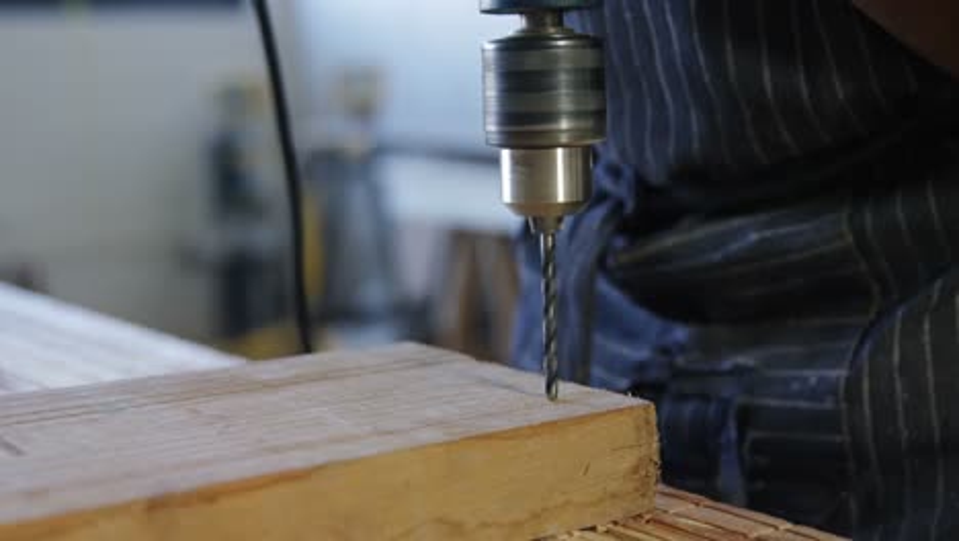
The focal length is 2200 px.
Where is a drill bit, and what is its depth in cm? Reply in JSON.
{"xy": [550, 316], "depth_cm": 77.2}
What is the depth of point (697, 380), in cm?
100.5
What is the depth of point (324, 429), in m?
0.74
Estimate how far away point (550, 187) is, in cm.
74.2
